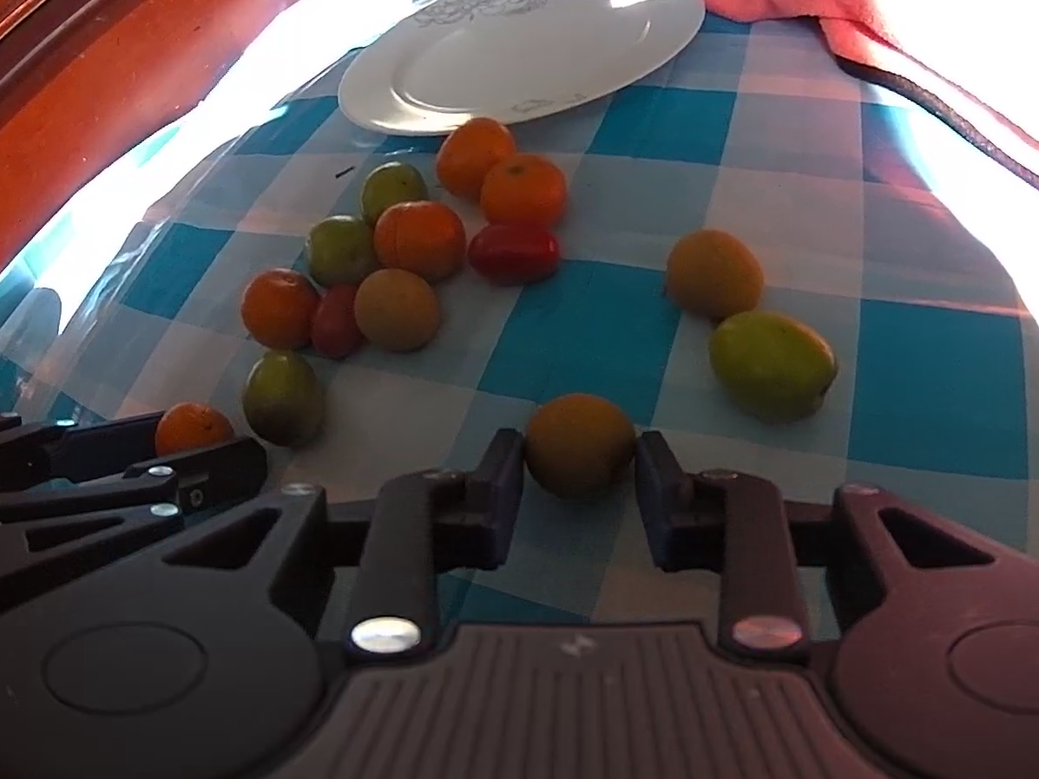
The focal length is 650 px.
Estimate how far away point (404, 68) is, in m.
0.352
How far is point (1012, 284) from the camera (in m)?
0.185
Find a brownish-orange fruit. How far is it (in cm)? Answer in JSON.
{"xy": [581, 444], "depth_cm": 13.8}
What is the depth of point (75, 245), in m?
0.338
